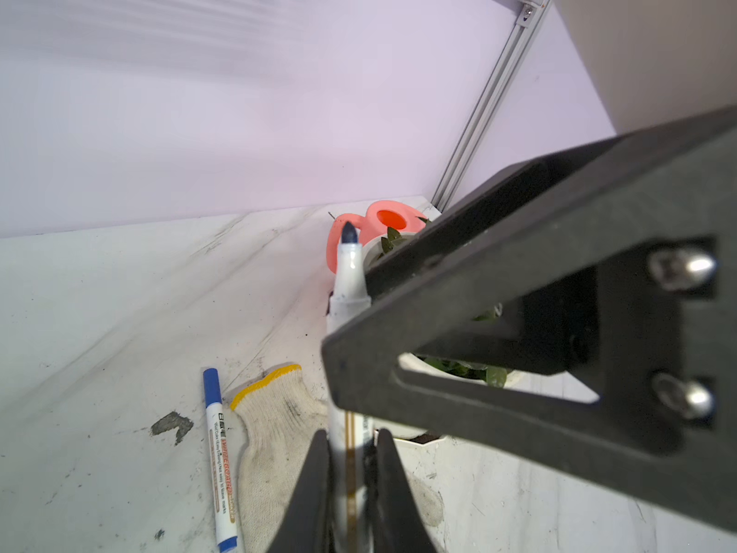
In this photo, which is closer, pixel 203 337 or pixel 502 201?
pixel 502 201

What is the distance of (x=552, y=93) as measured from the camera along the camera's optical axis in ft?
1.827

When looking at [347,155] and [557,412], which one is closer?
[557,412]

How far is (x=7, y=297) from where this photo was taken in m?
0.290

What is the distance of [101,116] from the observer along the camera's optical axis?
0.314m

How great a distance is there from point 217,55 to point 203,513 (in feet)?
1.368

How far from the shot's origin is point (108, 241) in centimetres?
37.0

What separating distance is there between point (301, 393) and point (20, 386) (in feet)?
0.771

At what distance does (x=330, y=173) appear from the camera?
540 mm

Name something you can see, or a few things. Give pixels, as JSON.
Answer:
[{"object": "uncapped pen", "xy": [349, 280]}]

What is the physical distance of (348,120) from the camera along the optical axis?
0.490 metres

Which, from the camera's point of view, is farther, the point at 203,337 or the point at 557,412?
the point at 203,337

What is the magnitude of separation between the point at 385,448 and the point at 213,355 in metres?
0.293

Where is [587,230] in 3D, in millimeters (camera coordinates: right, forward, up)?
(35, 51, 7)

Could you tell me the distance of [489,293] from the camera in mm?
58

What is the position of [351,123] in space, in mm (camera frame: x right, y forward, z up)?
(-29, 498, 230)

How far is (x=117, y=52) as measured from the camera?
0.290 metres

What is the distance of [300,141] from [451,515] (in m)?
0.470
